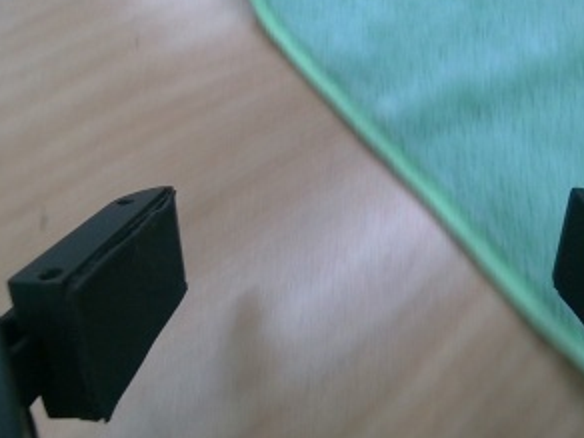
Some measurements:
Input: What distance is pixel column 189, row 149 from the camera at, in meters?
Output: Approximately 0.16 m
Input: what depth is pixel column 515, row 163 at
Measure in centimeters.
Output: Approximately 14 cm
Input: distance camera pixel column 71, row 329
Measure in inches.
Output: Approximately 3 in
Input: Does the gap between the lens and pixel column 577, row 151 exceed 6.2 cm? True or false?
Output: True
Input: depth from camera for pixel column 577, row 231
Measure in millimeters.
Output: Approximately 83 mm
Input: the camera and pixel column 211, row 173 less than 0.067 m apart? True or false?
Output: False
